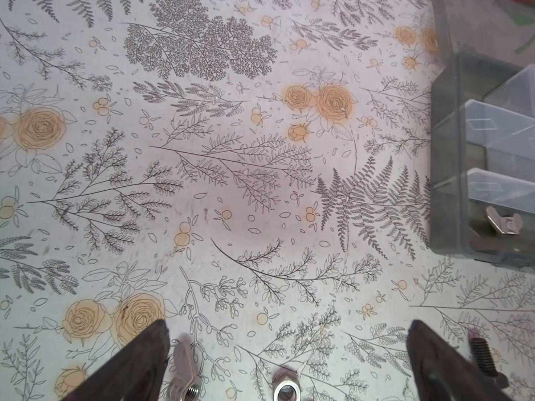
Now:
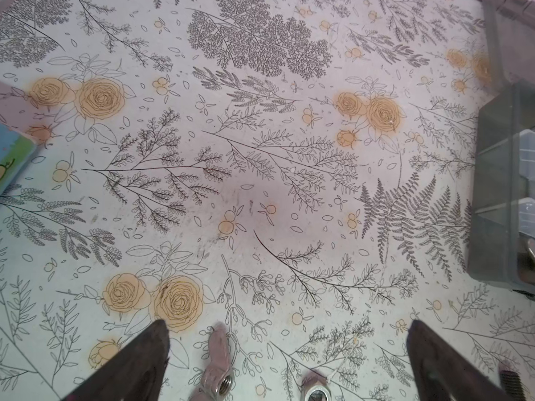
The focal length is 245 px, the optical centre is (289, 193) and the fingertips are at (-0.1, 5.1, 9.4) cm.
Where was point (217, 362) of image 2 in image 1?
[182, 373]
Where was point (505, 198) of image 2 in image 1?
[456, 170]
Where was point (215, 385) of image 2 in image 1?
[179, 396]
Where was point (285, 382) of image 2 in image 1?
[255, 382]
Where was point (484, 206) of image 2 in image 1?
[440, 180]
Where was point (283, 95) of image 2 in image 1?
[229, 98]
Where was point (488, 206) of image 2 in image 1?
[442, 181]
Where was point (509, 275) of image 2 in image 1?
[463, 247]
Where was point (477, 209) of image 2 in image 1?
[434, 185]
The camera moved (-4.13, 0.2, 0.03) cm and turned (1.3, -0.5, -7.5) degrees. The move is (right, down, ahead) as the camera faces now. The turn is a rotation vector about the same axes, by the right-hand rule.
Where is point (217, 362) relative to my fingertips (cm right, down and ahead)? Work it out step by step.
Match in image 1: (182, 373)
Lens distortion: small
Corrected for the turn = (182, 373) rotated by (-1.3, 0.5, 7.5) degrees = (160, 365)
Disparity in x = 160 - 217 = -57 px
Pixels from centre = 160 - 289 = -129 px
Depth = (focal length × move right - pixels from centre × move ahead) / disparity = (245 × (-4.13) - (-129) × 0.03) / (-57) = (-1011.85 - (-3.87)) / (-57) = -1007.98 / (-57) = 17.7 cm
Right of the camera ≈ -5.2 cm
Down from the camera ≈ 11.4 cm
Offset = (right, down, depth) - fingertips = (-5.2, 11.4, 17.7) - (-0.1, 5.1, 9.4) = (-5.1, 6.3, 8.3) cm
Would closing now pinch that exact spot? no
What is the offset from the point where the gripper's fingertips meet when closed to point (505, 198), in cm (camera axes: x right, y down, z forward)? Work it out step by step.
Match in image 1: (456, 170)
Lens distortion: small
Corrected for the turn = (456, 170) rotated by (-1.3, 0.5, 7.5) degrees = (460, 198)
Disparity in x = 460 - 505 = -45 px
Pixels from centre = 460 - 289 = 171 px
Depth = (focal length × move right - pixels from centre × move ahead) / disparity = (245 × (-4.13) - 171 × 0.03) / (-45) = (-1011.85 - 5.13) / (-45) = -1016.98 / (-45) = 22.6 cm
Right of the camera = (x - centre x) × depth / focal length = (505 - 289) × 22.6 / 245 = 19.9 cm
Down from the camera = (y - centre y) × depth / focal length = (198 - 193) × 22.6 / 245 = 0.5 cm
Offset = (right, down, depth) - fingertips = (19.9, 0.5, 22.6) - (-0.1, 5.1, 9.4) = (20.0, -4.6, 13.2) cm
Would closing now pinch that exact spot? no
